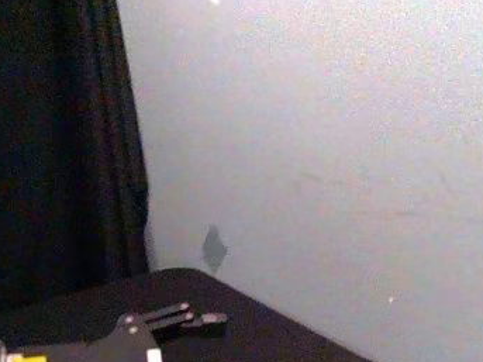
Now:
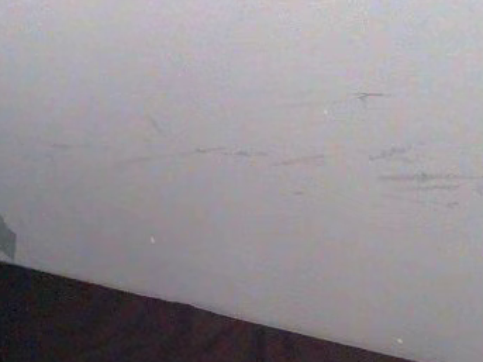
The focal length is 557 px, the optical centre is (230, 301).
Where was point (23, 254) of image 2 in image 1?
[228, 271]
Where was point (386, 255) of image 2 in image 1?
out of view
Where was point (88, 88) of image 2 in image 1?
[371, 124]
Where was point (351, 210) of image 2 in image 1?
out of view
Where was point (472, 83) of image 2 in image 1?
out of view
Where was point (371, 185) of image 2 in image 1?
out of view
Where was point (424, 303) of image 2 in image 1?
out of view
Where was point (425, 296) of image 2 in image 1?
out of view
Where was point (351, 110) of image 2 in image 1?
out of view
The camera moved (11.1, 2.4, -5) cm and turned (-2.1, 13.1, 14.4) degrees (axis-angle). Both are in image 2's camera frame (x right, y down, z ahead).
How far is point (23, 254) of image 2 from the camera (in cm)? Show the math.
Match in image 1: (228, 271)
Lens distortion: small
With the camera's turn undone = (228, 271) rotated by (2.1, -13.1, -14.4) degrees = (89, 267)
Shift in x = 89 - 23 = 66 px
Pixels from centre = 89 - 230 = -141 px
Depth = (focal length * move right - pixels from centre * move ahead) / shift = (557 * 11.1 - (-141) * (-5)) / 66 = (6182.7 - 705) / 66 = 5477.7 / 66 = 83.0 cm
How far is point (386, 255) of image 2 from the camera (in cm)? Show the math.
Match in image 1: out of view, so can't triangulate
Estimated depth ≈ 44.3 cm
